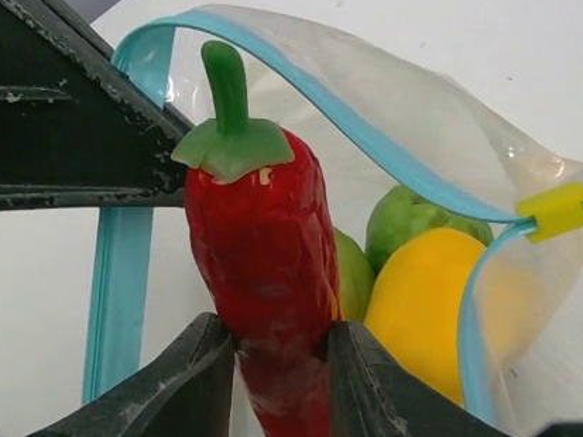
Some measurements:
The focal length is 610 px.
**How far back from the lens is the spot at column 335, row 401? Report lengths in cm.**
Approximately 11.8 cm.

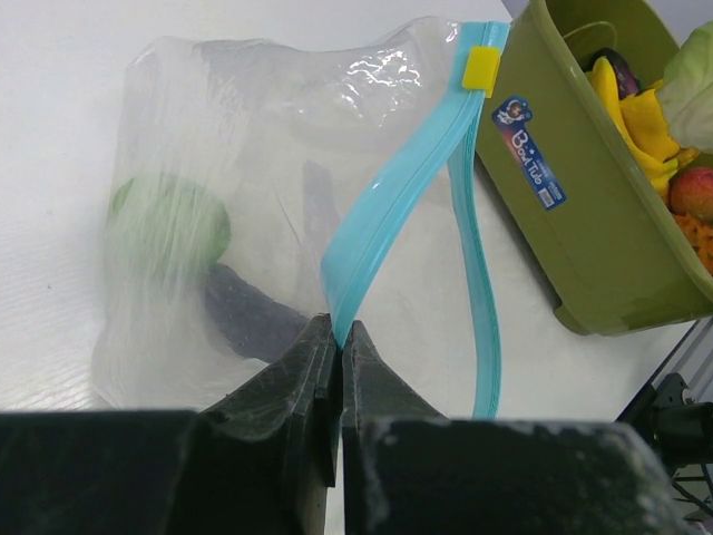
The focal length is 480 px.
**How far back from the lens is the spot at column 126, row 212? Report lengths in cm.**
Approximately 33.4 cm.

